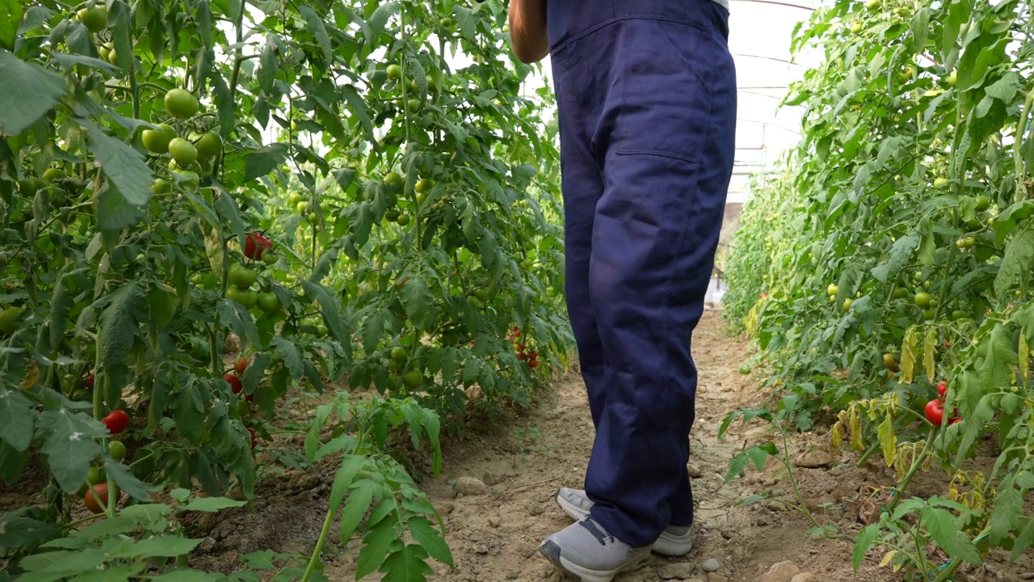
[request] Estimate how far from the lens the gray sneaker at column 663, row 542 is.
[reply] approximately 1.52 meters
